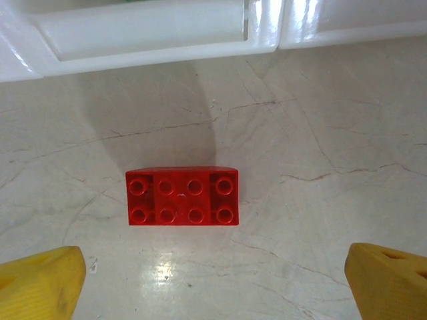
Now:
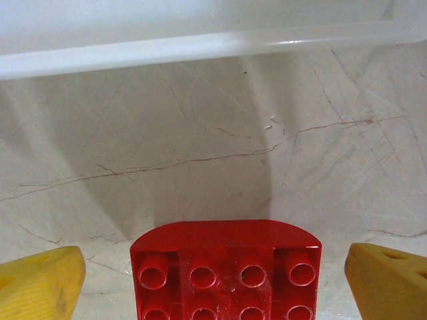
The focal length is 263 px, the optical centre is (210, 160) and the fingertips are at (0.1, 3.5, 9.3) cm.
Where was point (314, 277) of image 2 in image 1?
[232, 188]
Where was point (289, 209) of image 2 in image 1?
[228, 159]
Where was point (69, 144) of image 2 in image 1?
[95, 117]
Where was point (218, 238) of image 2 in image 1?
[177, 170]
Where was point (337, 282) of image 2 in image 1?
[264, 213]
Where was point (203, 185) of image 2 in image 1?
[173, 143]
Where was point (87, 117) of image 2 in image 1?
[106, 101]
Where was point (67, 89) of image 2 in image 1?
[96, 86]
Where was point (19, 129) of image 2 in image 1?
[67, 108]
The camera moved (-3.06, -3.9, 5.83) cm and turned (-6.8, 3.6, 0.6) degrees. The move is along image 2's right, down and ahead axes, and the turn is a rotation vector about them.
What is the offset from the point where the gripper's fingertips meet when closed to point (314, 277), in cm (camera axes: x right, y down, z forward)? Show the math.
Match in image 1: (232, 188)
Lens distortion: small
With the camera's turn undone = (232, 188) rotated by (6.8, -3.6, -0.6) degrees = (215, 156)
Parallax in y = 156 − 277 = -121 px
Pixels from centre = 156 − 160 = -4 px
Depth = (focal length × move down − pixels from centre × move ahead) / parallax = (263 × (-3.9) − (-4) × 5.83) / (-121) = (-1025.7 − (-23.32)) / (-121) = -1002.38 / (-121) = 8.3 cm
Right of the camera = (x − centre x) × depth / focal length = (314 − 210) × 8.3 / 263 = 3.3 cm
Down from the camera = (y − centre y) × depth / focal length = (277 − 160) × 8.3 / 263 = 3.7 cm
Offset = (right, down, depth) − fingertips = (3.3, 3.7, 8.3) − (0.1, 3.5, 9.3) = (3.2, 0.2, -1.0) cm
Is that point where the fingertips would close? maybe
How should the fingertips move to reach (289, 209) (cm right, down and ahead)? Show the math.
Match in image 1: (228, 159)
Lens distortion: small
With the camera's turn undone = (228, 159) rotated by (6.8, -3.6, -0.6) degrees = (211, 128)
Parallax in y = 128 − 209 = -81 px
Pixels from centre = 128 − 160 = -32 px
Depth = (focal length × move down − pixels from centre × move ahead) / parallax = (263 × (-3.9) − (-32) × 5.83) / (-81) = (-1025.7 − (-186.56)) / (-81) = -839.14 / (-81) = 10.4 cm
Right of the camera = (x − centre x) × depth / focal length = (289 − 210) × 10.4 / 263 = 3.1 cm
Down from the camera = (y − centre y) × depth / focal length = (209 − 160) × 10.4 / 263 = 1.9 cm
Offset = (right, down, depth) − fingertips = (3.1, 1.9, 10.4) − (0.1, 3.5, 9.3) = (3.0, -1.6, 1.1) cm
Is that point where the fingertips would close? no
